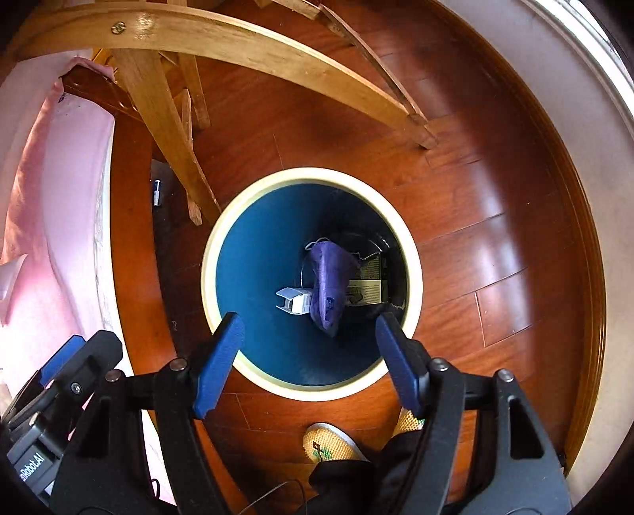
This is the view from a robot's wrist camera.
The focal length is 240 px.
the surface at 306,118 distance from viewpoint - 51 centimetres.
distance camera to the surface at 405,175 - 43 centimetres.
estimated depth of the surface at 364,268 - 42 centimetres.
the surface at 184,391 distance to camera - 6 centimetres.
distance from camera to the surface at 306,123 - 51 centimetres.
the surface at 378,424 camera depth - 40 centimetres.
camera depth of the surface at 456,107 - 39 centimetres.
